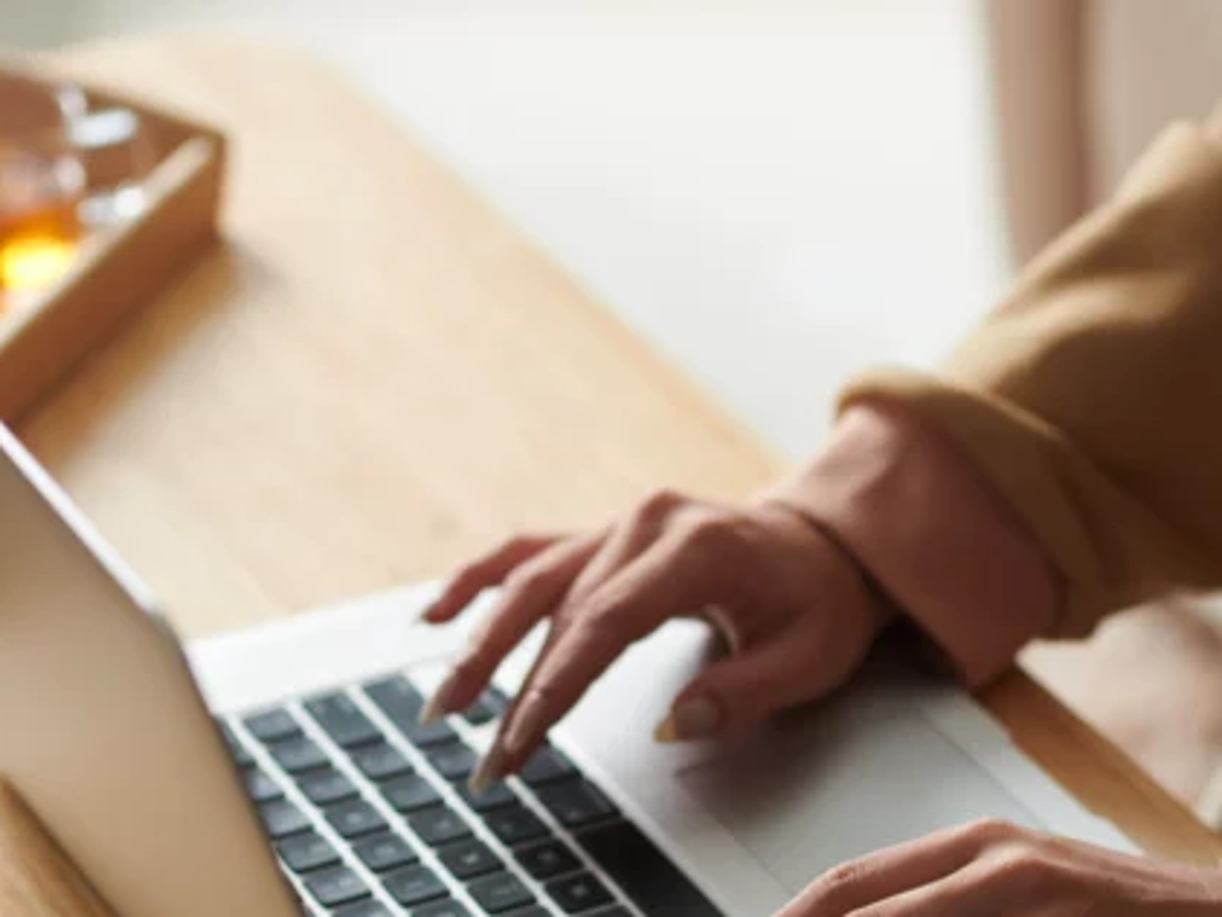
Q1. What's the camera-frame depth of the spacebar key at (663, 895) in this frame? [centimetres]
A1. It's about 132.4 centimetres away.

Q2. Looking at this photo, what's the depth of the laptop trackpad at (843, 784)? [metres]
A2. Roughly 1.372 metres from the viewpoint.

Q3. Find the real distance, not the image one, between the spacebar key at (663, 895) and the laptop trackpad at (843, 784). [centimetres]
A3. It comes to 8.5 centimetres.

